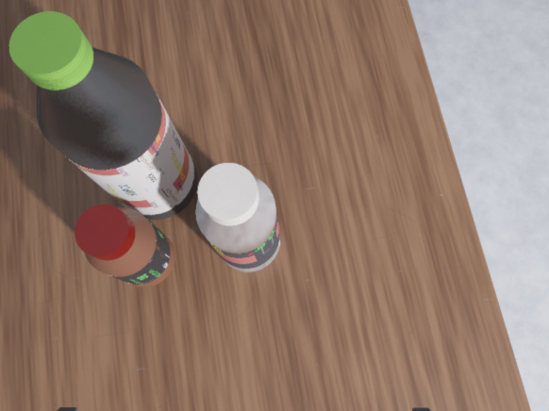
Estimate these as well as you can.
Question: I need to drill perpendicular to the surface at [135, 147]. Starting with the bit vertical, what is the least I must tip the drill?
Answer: 90 deg

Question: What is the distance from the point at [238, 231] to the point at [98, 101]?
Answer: 3.7 in

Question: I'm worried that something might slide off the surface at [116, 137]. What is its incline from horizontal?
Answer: 64 deg

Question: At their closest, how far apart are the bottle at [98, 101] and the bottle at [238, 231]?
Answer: 1.2 in

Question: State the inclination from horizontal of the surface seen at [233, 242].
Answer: 67 deg

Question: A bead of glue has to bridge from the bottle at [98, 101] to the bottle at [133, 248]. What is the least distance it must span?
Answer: 0.3 in

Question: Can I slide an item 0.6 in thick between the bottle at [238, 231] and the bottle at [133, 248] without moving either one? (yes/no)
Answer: Yes

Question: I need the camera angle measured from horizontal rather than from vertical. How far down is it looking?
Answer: 73 deg

